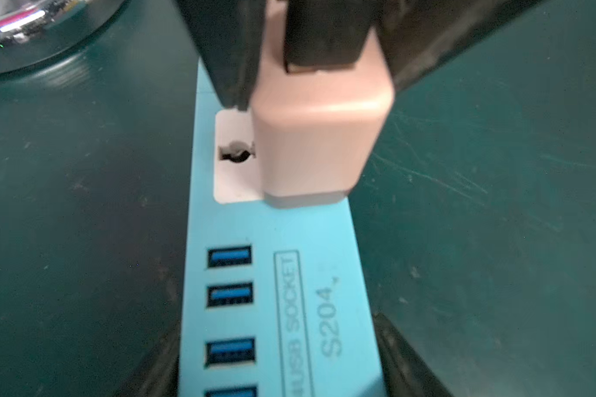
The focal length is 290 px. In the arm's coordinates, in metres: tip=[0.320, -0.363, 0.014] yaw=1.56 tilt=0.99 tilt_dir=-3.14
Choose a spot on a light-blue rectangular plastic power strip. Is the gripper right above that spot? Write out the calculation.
Light-blue rectangular plastic power strip: pixel (276, 317)
Spot straight below the gripper: (283, 330)
Error right in the picture ≈ -0.002 m
Error up in the picture ≈ 0.002 m
Picture right, in the arm's axes = (cos(yaw), sin(yaw)) = (cos(1.56), sin(1.56)) = (0.011, 1.000)
Picture up, in the arm's axes = (-sin(yaw), cos(yaw)) = (-1.000, 0.011)
Move = error right * picture right + error up * picture up = -0.002 * (0.011, 1.000) + 0.002 * (-1.000, 0.011) = (-0.002, -0.002) m
Goal = tip + move = (0.320, -0.363) + (-0.002, -0.002) = (0.318, -0.365) m
Distance to move = sqrt((-0.002)^2 + (-0.002)^2) = 0.003 m
Lined up (within 0.02 m)? 0.003 < 0.02, so yes
